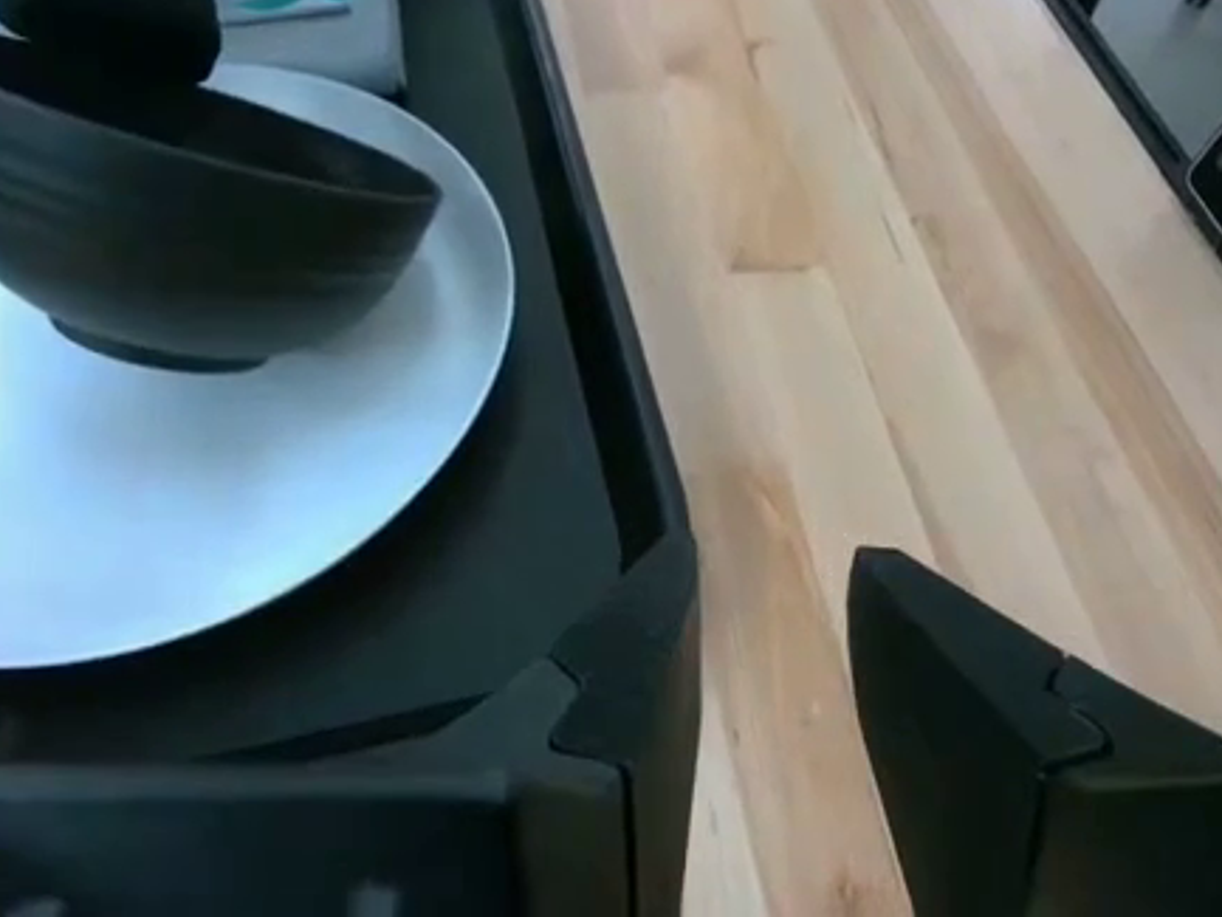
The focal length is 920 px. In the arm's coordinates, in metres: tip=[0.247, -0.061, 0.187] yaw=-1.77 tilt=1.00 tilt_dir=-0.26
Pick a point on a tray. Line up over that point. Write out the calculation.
Tray: at (531, 565)
Where the gripper would land: (671, 877)
Error right in the image ≈ -0.048 m
Error up in the image ≈ 0.092 m
Image right, in the arm's axes = (cos(yaw), sin(yaw)) = (cos(-1.77), sin(-1.77)) = (-0.198, -0.980)
Image up, in the arm's axes = (-sin(yaw), cos(yaw)) = (0.980, -0.198)
Move = error right × image right + error up × image up = -0.048 × (-0.198, -0.980) + 0.092 × (0.980, -0.198) = (0.100, 0.029) m
New position = tip + move = (0.247, -0.061) + (0.100, 0.029) = (0.347, -0.032) m
Distance to move = √(0.100² + 0.029²) = 0.104 m
Lined up already (within 0.02 m)? 0.104 ≥ 0.02, so no
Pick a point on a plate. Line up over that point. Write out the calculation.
Plate: at (55, 503)
Where the gripper would land: (671, 877)
Error right in the image ≈ -0.204 m
Error up in the image ≈ 0.104 m
Image right, in the arm's axes = (cos(yaw), sin(yaw)) = (cos(-1.77), sin(-1.77)) = (-0.198, -0.980)
Image up, in the arm's axes = (-sin(yaw), cos(yaw)) = (0.980, -0.198)
Move = error right × image right + error up × image up = -0.204 × (-0.198, -0.980) + 0.104 × (0.980, -0.198) = (0.142, 0.179) m
New position = tip + move = (0.247, -0.061) + (0.142, 0.179) = (0.389, 0.118) m
Distance to move = √(0.142² + 0.179²) = 0.228 m
Lined up already (within 0.02 m)? 0.228 ≥ 0.02, so no
